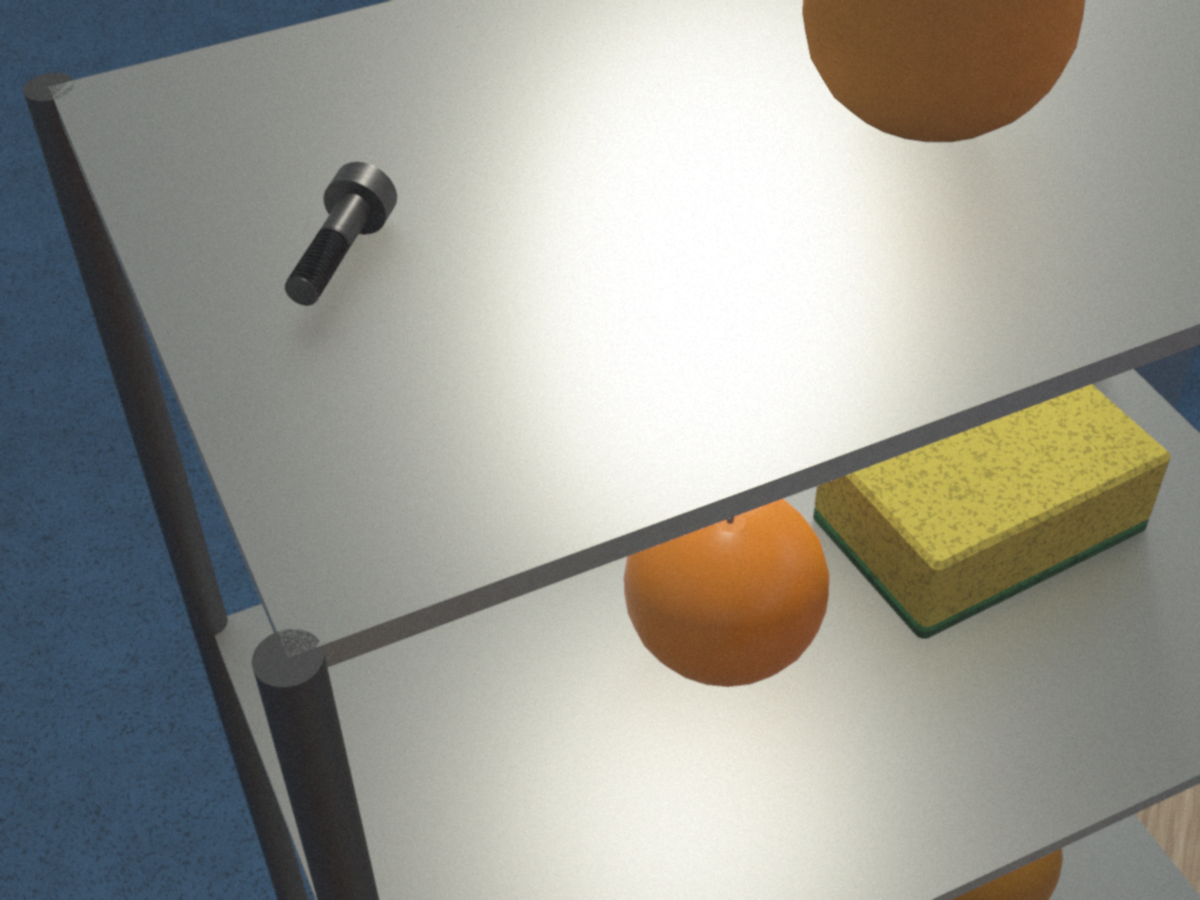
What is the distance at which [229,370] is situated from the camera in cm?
34.3

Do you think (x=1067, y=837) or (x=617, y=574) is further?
(x=617, y=574)

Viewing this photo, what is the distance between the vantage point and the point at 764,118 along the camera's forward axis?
40.4cm

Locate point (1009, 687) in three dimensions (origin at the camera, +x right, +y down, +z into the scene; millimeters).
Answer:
(139, 81, 554)

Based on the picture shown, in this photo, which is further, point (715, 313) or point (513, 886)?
point (513, 886)

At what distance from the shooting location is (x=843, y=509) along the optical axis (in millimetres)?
582

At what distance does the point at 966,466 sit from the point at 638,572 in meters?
0.127

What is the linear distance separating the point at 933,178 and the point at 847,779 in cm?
22.4

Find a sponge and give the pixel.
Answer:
(995, 507)

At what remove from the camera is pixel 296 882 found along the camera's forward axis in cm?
70.2

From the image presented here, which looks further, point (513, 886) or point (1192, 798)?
point (1192, 798)

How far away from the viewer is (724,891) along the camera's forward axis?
502mm

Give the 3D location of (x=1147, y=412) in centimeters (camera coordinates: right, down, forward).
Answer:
(21.7, -1.5, 64.5)

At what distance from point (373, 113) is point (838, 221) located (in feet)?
0.395

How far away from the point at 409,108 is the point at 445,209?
0.043 meters

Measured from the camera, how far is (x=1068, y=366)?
34.0cm

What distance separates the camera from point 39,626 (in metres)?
2.274

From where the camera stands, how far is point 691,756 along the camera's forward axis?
0.536 metres
